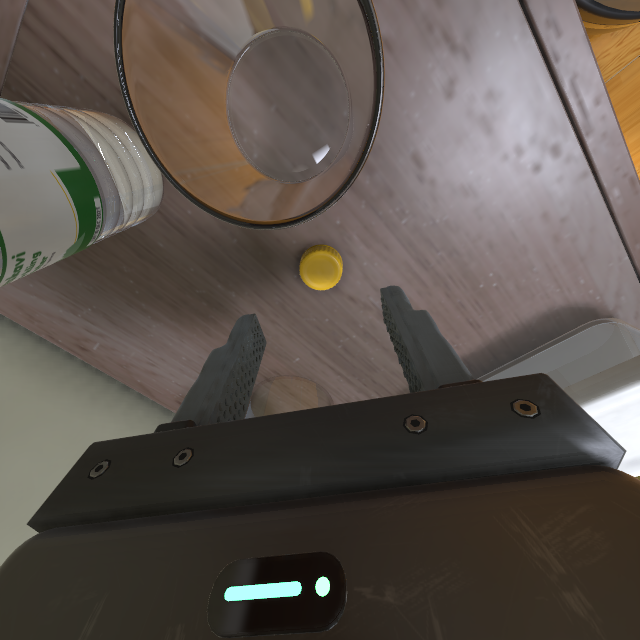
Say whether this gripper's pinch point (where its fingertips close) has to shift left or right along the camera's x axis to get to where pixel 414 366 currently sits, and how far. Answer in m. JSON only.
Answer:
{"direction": "right", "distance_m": 0.030}

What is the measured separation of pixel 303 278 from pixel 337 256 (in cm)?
2.9

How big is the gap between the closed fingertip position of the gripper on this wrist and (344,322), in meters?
0.09

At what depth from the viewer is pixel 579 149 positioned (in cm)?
16.5

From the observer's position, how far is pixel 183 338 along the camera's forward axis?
10.04 inches

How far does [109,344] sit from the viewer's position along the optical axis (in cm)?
26.3

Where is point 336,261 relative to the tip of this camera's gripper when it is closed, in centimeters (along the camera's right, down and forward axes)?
(1.1, -3.9, 4.3)

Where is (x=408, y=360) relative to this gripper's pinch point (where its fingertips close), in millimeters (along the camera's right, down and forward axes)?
(30, 16, -55)

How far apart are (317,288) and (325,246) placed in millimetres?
30

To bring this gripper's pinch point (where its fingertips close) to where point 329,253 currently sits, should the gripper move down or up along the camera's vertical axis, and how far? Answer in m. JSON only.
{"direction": "up", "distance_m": 0.044}

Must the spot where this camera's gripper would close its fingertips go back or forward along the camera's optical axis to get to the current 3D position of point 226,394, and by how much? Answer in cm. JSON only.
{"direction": "back", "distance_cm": 4.9}

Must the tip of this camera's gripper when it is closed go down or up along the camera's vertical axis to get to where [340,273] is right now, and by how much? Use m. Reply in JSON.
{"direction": "up", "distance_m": 0.031}

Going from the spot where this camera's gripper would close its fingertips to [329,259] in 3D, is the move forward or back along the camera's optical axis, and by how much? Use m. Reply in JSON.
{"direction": "forward", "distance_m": 0.042}

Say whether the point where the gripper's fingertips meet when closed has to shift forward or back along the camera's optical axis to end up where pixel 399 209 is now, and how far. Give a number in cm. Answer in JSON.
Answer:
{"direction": "forward", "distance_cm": 3.5}

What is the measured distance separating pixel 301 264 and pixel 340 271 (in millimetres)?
28

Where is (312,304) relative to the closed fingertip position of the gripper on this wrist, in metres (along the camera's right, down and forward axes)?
(-0.006, -0.011, 0.077)

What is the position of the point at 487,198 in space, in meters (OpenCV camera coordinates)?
(0.107, -0.078, 0.181)

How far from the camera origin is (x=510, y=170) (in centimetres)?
17.2

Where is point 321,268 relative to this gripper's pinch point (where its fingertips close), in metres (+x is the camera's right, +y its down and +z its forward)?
(0.001, -0.034, 0.046)

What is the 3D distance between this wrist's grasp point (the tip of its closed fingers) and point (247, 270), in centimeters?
9.2
